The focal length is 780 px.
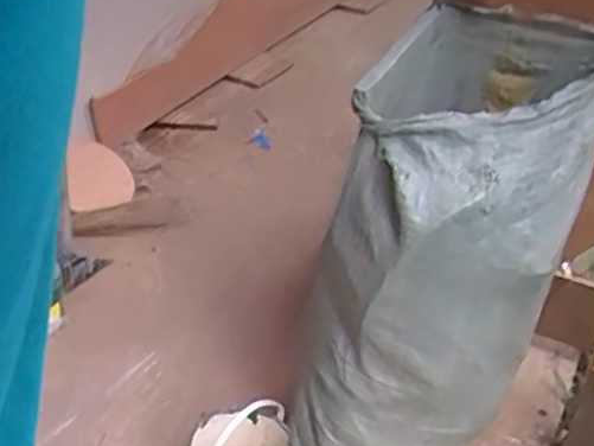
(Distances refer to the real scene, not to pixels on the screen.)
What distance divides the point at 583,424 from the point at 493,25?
0.82m

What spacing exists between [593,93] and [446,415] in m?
0.51

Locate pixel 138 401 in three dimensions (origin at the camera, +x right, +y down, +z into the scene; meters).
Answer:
(-0.327, 0.367, 1.576)

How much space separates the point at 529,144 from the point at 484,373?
13.59 inches

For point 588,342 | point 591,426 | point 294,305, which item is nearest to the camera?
point 591,426

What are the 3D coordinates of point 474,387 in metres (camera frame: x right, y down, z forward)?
(0.264, 0.245, 1.180)

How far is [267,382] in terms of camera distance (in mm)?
1676

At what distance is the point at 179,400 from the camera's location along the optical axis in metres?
1.57

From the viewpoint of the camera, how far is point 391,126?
1071 millimetres

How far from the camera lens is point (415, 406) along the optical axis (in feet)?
3.97

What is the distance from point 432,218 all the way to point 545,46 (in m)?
0.34

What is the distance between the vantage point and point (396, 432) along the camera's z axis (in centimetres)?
123.8

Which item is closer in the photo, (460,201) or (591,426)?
(460,201)

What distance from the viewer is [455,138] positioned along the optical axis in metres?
1.08

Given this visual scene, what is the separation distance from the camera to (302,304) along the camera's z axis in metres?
1.91

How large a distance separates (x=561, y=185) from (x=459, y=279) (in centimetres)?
19.0

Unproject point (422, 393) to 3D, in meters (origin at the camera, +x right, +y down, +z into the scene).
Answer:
(0.190, 0.259, 1.197)

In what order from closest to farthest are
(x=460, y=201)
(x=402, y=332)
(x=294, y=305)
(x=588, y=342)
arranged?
(x=460, y=201)
(x=402, y=332)
(x=588, y=342)
(x=294, y=305)

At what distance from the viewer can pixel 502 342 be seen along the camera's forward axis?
1.16 meters

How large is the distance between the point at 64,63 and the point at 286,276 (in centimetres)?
184.9

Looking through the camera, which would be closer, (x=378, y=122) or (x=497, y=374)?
(x=378, y=122)

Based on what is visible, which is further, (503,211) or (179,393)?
(179,393)

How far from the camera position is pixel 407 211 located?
3.475ft
